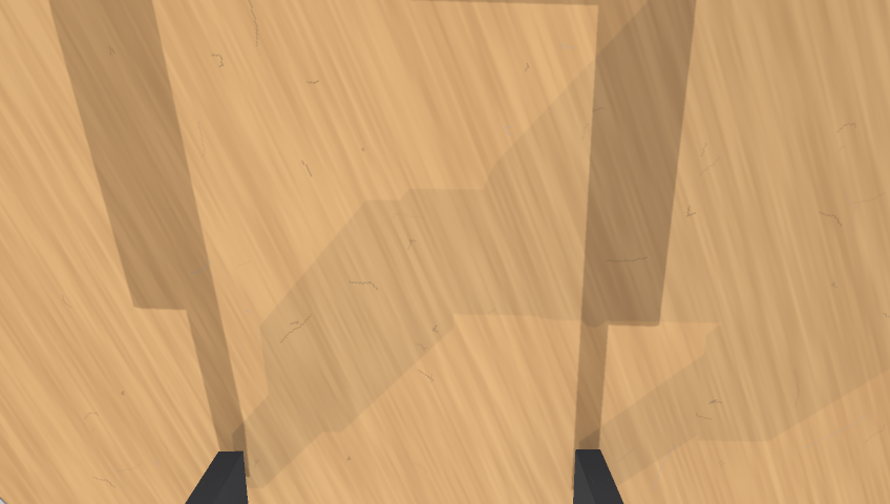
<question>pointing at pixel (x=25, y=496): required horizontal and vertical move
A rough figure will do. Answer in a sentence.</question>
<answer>For a straight-on approach to pixel (x=25, y=496), shift the end effector 4 inches to the left and 0 inches down.</answer>
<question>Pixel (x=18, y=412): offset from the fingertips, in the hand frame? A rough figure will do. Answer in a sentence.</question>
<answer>Using the gripper's own axes, the move from the fingertips to pixel (x=18, y=412) is 4 inches to the left, 1 inch up and 0 inches forward.</answer>
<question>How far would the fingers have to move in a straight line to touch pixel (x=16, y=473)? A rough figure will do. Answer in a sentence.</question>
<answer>The gap from the gripper tips to pixel (x=16, y=473) is around 4 inches.</answer>
